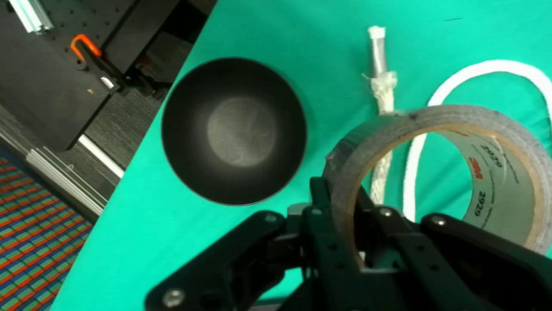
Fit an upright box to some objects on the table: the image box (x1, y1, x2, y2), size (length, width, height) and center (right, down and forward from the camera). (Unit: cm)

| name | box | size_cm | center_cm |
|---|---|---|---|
| black bowl | [162, 58, 307, 205] | [16.5, 16.5, 6.4] | [-4.7, -3.0, 39.7] |

